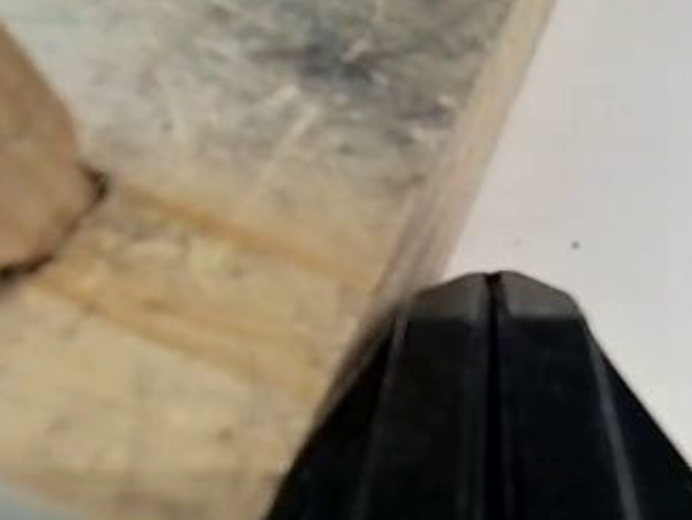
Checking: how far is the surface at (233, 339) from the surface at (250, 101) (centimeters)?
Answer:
The distance from the surface at (233, 339) to the surface at (250, 101) is 3.8 cm.
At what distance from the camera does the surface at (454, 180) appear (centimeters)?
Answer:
The camera depth at the surface at (454, 180) is 9.6 cm.
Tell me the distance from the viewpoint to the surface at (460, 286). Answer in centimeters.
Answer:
The distance between the lens and the surface at (460, 286) is 8.3 cm.
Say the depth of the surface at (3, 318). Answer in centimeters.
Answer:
Measured from the camera, the surface at (3, 318) is 8.4 cm away.
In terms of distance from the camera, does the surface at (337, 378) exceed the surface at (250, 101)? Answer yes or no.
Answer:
No
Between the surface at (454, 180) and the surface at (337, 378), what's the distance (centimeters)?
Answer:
The 3D distance between the surface at (454, 180) and the surface at (337, 378) comes to 3.7 cm.
